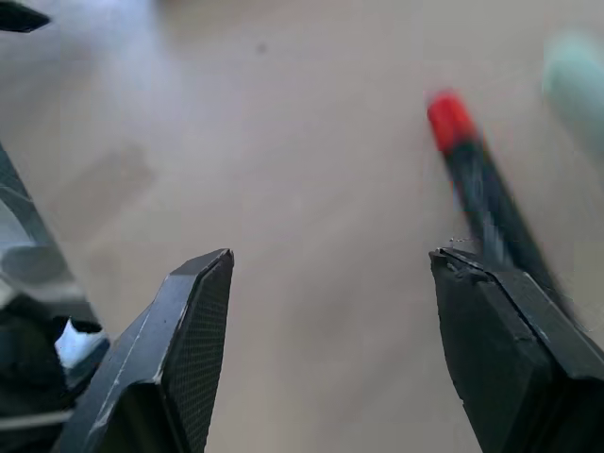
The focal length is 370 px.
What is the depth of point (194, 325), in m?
0.07
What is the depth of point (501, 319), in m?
0.07
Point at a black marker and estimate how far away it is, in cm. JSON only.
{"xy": [477, 194], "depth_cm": 16.9}
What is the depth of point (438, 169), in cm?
18.5
